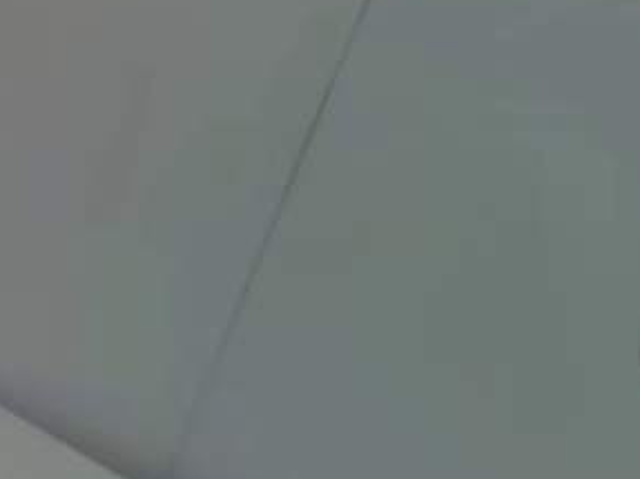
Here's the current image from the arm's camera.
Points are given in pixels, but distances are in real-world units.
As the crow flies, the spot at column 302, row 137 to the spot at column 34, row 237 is 228 mm.
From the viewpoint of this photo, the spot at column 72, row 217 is 1000 mm away.
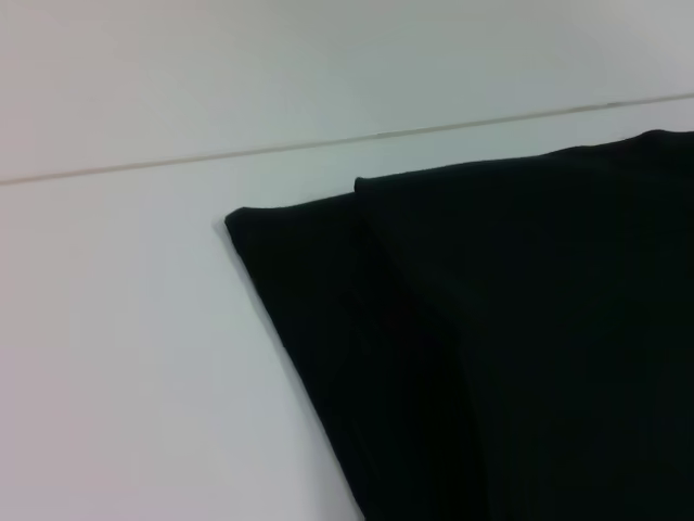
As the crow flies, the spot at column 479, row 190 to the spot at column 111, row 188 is 183 mm.
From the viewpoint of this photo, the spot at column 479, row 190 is 345 mm away.
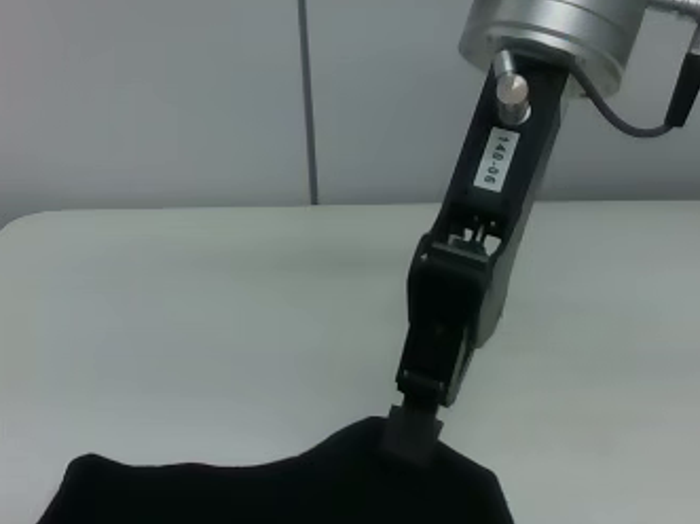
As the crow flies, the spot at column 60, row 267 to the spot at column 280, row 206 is 149 mm.
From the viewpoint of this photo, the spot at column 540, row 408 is 524 mm away.
